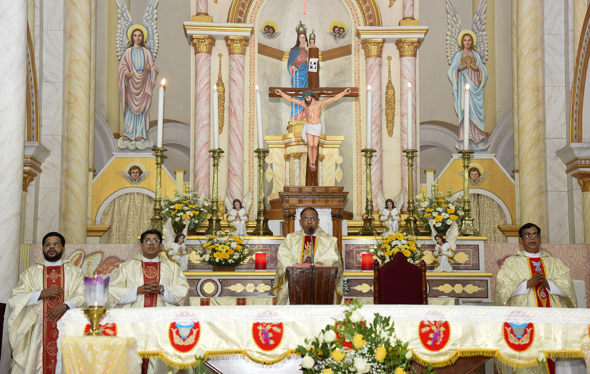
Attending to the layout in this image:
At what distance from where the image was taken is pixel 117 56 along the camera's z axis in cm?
1257

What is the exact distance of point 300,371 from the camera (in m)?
5.44

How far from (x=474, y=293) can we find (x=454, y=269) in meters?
0.43

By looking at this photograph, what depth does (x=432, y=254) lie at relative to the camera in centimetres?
848

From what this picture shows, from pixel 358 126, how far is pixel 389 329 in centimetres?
820

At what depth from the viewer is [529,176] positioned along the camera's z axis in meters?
11.2

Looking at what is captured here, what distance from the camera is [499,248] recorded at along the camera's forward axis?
8.70 m

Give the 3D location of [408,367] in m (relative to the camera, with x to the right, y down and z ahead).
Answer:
(0.80, 1.26, 4.64)

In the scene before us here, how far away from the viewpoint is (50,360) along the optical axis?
21.1 feet

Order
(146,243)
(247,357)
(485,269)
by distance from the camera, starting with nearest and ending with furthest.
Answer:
(247,357) < (146,243) < (485,269)

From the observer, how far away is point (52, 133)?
431 inches

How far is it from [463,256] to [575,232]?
308 centimetres

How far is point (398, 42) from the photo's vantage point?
12.4 m

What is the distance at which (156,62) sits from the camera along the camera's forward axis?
41.6 ft

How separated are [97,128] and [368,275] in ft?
21.7

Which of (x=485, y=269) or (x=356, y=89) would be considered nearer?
(x=485, y=269)

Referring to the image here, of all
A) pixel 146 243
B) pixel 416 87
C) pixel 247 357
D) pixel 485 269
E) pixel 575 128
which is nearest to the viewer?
pixel 247 357

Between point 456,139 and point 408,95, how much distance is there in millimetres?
3711

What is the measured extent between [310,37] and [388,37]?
152cm

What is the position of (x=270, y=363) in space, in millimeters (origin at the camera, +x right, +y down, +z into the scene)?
(-187, 1333, 5008)

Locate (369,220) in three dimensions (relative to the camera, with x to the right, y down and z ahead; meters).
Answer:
(1.03, 0.46, 9.12)

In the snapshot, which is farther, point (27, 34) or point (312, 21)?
point (312, 21)

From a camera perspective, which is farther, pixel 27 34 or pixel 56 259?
pixel 27 34
